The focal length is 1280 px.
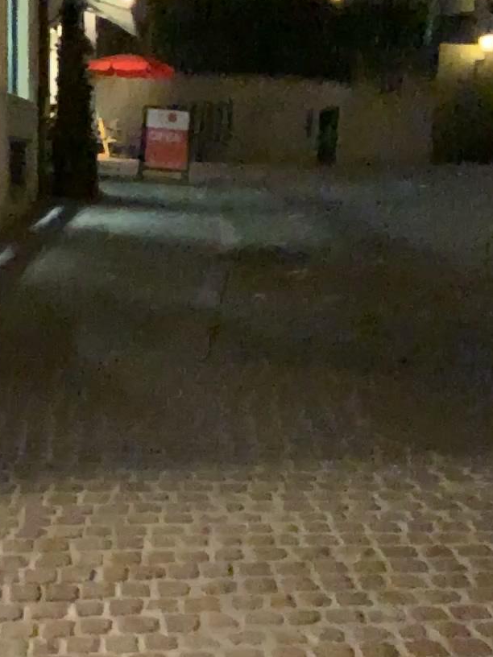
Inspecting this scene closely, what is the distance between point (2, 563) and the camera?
355 cm

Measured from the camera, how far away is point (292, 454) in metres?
4.56

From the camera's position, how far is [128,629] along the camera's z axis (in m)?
3.15

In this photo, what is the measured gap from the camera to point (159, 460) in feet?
14.6

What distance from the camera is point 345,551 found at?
3694 mm

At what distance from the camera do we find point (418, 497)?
4166 mm

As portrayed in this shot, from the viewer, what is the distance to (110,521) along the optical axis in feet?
12.8
